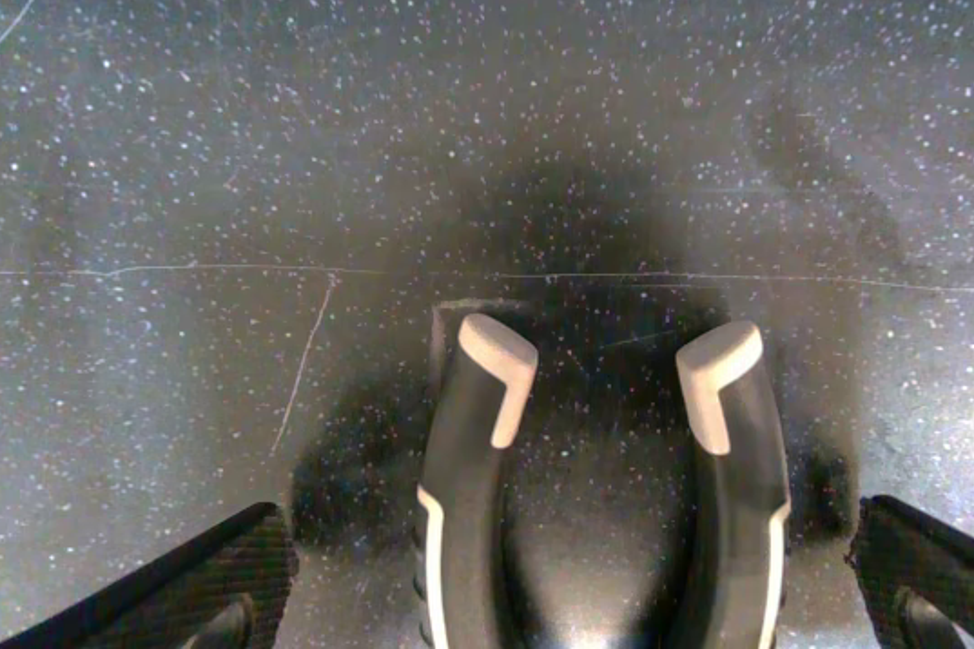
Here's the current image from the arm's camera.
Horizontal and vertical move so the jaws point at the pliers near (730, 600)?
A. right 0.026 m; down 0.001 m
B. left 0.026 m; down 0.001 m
A.
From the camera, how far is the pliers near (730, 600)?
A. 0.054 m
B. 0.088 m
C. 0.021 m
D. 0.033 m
B.
